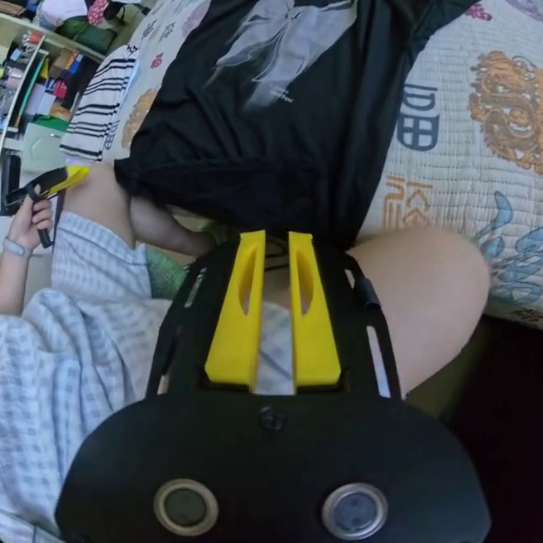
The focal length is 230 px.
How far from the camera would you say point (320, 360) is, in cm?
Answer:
6.7 cm.
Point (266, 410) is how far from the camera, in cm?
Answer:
5.1 cm.
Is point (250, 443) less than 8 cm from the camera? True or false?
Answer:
True.
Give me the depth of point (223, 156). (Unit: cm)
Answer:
34.8 cm.
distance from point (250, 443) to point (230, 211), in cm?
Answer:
38.3 cm.
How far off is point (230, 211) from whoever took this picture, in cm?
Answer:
39.4 cm.
